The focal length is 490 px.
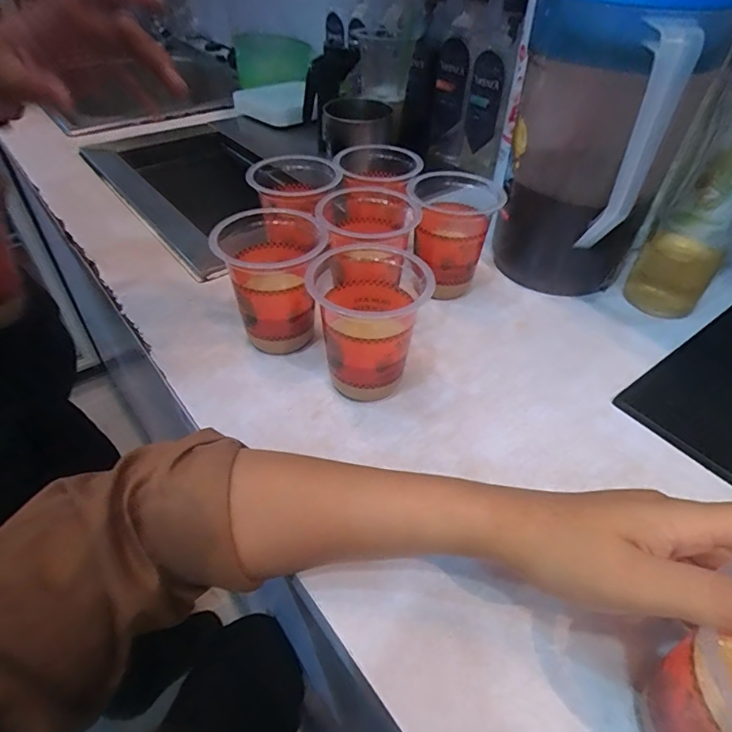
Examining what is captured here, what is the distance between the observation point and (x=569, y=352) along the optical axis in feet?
1.47

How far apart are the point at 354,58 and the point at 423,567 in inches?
29.08

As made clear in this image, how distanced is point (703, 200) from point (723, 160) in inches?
1.51

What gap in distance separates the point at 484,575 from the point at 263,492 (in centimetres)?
14.9

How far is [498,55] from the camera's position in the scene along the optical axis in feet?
2.06

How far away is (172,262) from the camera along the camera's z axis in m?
0.54

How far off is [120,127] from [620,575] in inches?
39.60

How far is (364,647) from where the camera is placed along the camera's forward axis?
0.896 ft

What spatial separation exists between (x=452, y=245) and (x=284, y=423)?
228 millimetres

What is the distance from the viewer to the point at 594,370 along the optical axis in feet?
1.42

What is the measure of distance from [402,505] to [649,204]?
1.371ft

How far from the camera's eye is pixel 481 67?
655 millimetres

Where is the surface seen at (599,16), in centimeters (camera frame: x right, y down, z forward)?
(18.8, -28.0, 39.1)

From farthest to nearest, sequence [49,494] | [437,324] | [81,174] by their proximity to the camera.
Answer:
[81,174] → [437,324] → [49,494]

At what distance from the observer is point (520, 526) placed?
0.23m

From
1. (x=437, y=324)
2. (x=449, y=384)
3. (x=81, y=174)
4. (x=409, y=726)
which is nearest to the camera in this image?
(x=409, y=726)

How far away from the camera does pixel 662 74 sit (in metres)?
0.34

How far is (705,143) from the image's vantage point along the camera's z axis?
44.1 cm

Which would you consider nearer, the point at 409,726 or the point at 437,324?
the point at 409,726

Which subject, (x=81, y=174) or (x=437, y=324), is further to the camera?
(x=81, y=174)

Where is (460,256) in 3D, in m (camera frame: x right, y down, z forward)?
(0.091, -0.105, 0.468)

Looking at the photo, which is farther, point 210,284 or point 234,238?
point 210,284

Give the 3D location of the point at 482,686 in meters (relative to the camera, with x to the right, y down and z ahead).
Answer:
(0.062, 0.170, 0.259)
